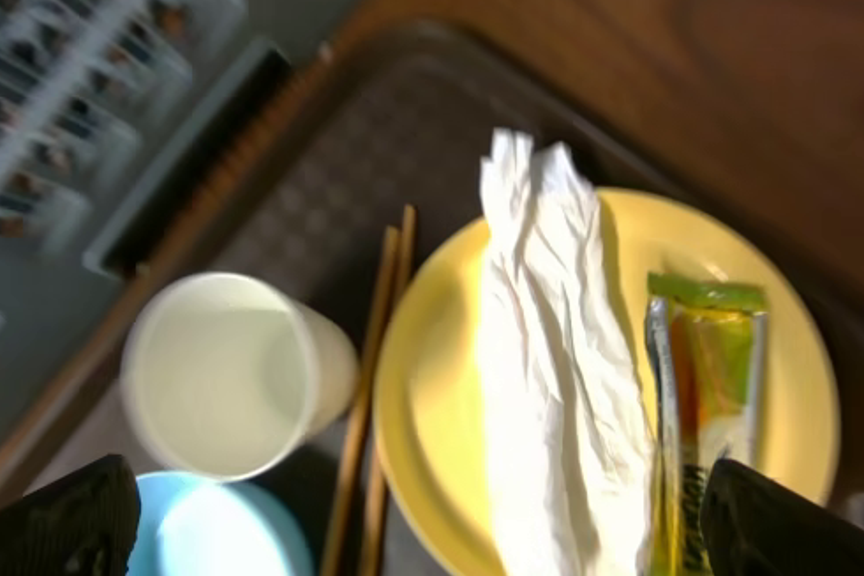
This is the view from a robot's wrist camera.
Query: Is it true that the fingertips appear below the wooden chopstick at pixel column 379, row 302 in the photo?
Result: Yes.
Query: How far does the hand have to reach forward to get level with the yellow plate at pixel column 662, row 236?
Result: Around 0.172 m to go.
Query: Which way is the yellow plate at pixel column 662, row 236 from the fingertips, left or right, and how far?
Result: Close to 0.110 m to the right.
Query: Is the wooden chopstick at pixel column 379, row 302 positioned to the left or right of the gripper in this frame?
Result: For the wooden chopstick at pixel column 379, row 302, it's left.
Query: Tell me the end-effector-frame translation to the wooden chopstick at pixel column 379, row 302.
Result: The gripper should go 0.018 m to the left, 0.049 m down and 0.186 m forward.
